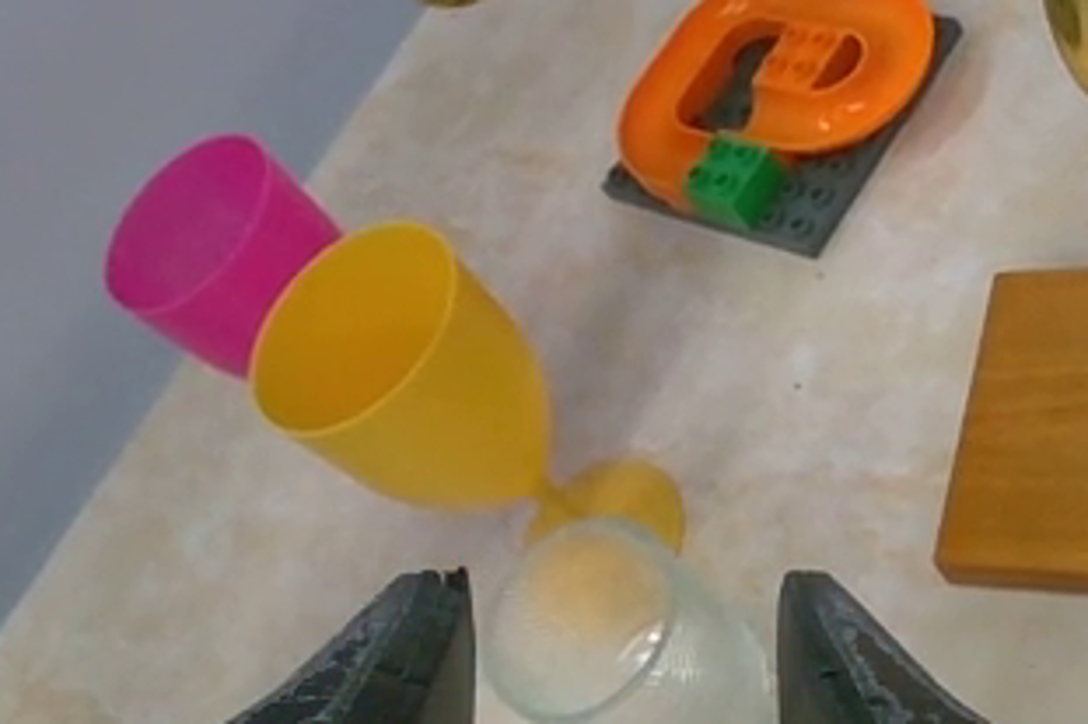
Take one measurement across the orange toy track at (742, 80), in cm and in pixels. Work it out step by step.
Physical size ≈ 14.8 cm
Opposite edges: (620, 127), (928, 11)
Size in pixels = √((928 - 620)² + (127 - 11)²) = 329 px
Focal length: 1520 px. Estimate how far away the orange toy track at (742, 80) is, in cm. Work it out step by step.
Distance = focal length · physical size / size in pixels = 1520 · 14.8 / 329 = 68.4 cm
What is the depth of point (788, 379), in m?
0.614
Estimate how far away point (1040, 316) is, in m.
0.546
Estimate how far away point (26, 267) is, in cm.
80.8
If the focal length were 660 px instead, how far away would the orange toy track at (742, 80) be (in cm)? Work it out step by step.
Distance = focal length · physical size / size in pixels = 660 · 14.8 / 329 = 29.7 cm
